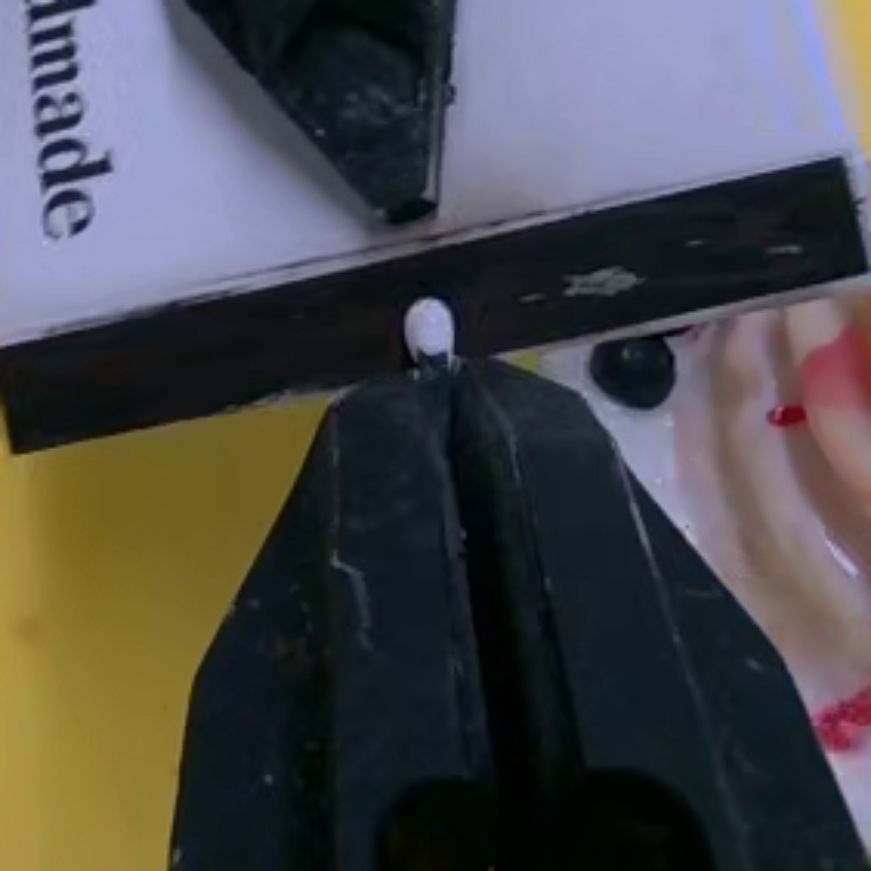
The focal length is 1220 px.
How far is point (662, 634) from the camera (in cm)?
6.5
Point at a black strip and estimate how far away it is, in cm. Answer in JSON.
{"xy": [776, 233], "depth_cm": 10.6}
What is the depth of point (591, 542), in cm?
7.0
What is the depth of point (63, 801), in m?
0.151
